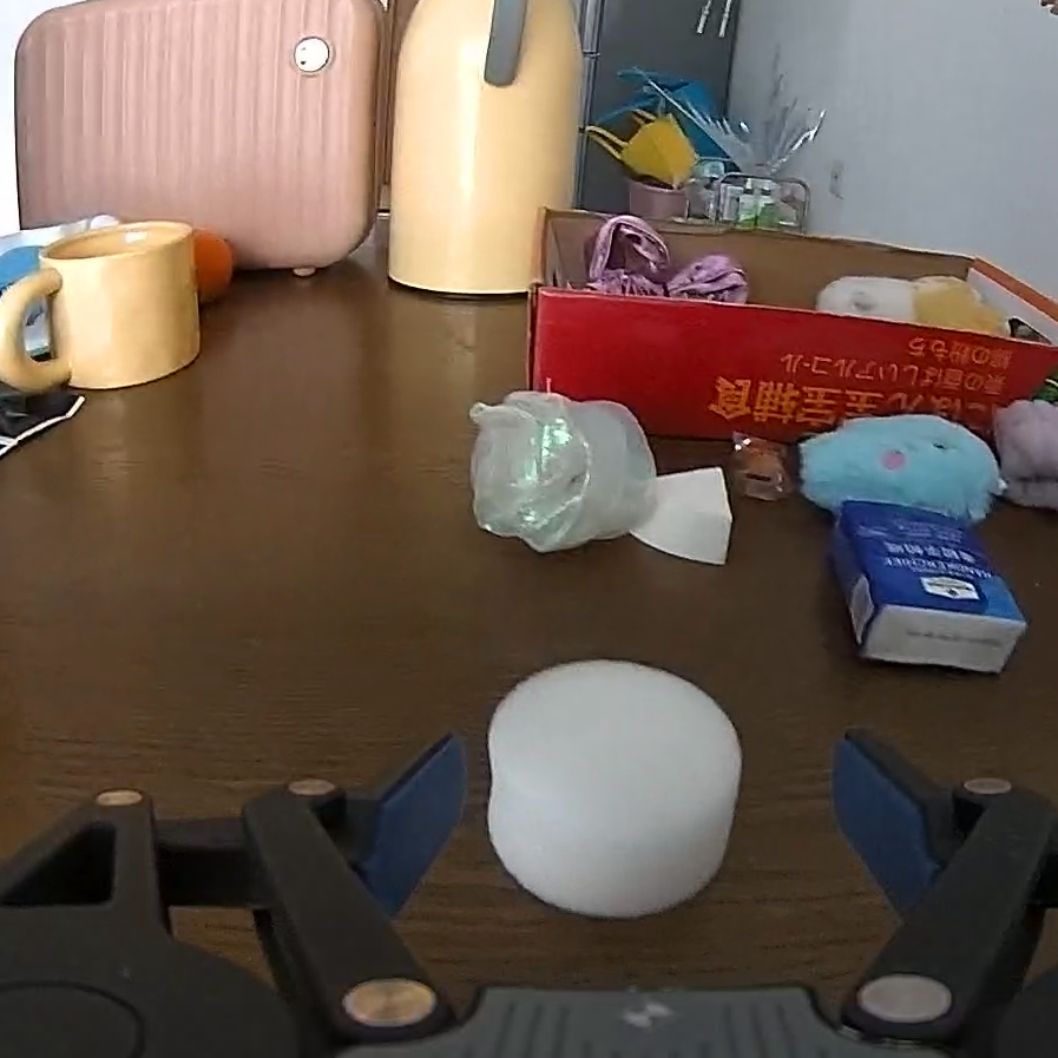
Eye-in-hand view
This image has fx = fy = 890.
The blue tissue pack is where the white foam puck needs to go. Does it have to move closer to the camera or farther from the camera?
farther
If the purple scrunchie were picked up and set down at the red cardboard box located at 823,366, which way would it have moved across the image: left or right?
right
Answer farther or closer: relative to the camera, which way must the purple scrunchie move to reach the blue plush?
closer
